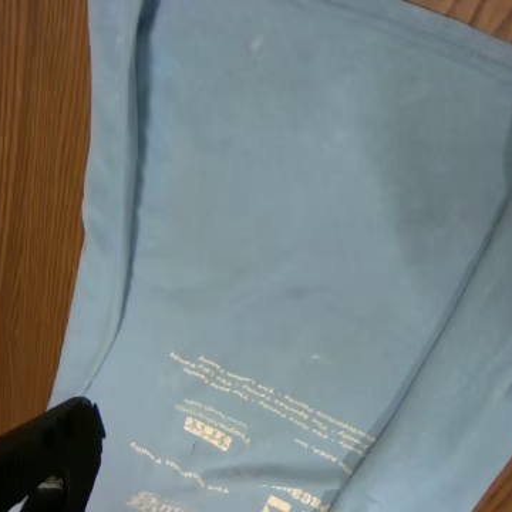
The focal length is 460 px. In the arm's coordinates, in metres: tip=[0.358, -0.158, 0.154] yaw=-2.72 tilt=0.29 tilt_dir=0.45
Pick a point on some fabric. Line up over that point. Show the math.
Fabric: at (410, 206)
Where the gripper would land: (410, 193)
Gap right in the picture ≈ 0.001 m
Gap up in the picture ≈ -0.007 m
Picture right, in the arm's axes = (cos(yaw), sin(yaw)) = (cos(-2.72), sin(-2.72)) = (-0.912, -0.409)
Picture up, in the arm's axes = (-sin(yaw), cos(yaw)) = (0.409, -0.912)
Move = gap right * picture right + gap up * picture up = 0.001 * (-0.912, -0.409) + (-0.007) * (0.409, -0.912) = (-0.004, 0.006) m
Goal = tip + move = (0.358, -0.158) + (-0.004, 0.006) = (0.354, -0.152) m
Distance to move = sqrt((-0.004)^2 + 0.006^2) = 0.007 m
Lined up to begin with (within 0.02 m)? 0.007 < 0.02, so yes
